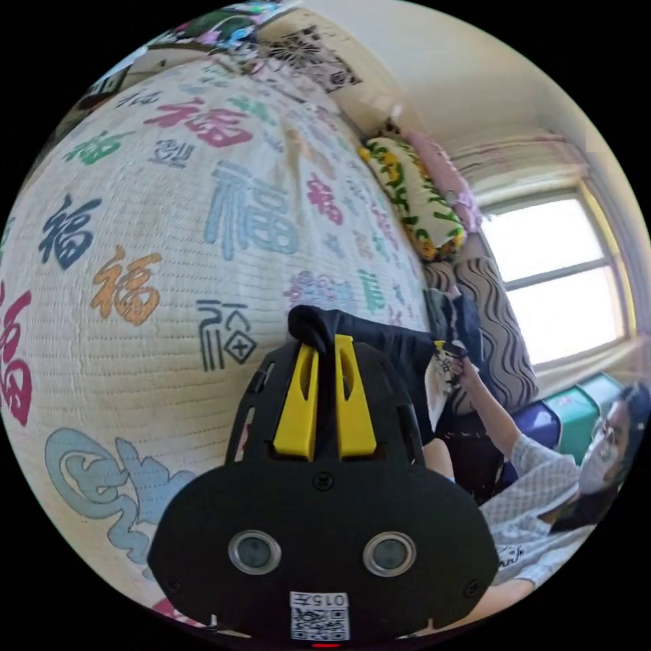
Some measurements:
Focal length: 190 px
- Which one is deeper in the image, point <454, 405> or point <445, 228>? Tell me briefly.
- Ranking point <445, 228> and point <454, 405> by depth, the farther comes out as point <454, 405>.
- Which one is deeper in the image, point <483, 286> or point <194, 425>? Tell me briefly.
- Ranking point <194, 425> and point <483, 286> by depth, the farther comes out as point <483, 286>.
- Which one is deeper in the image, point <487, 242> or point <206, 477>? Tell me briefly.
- Ranking point <206, 477> and point <487, 242> by depth, the farther comes out as point <487, 242>.
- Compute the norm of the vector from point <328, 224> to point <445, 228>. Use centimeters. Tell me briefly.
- Between point <328, 224> and point <445, 228>, the distance is 84 cm.
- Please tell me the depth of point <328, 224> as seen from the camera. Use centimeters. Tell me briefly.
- In camera coordinates, point <328, 224> has a depth of 32 cm.
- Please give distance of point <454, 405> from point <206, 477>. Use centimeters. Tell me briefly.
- distance from point <454, 405> to point <206, 477> is roughly 125 cm
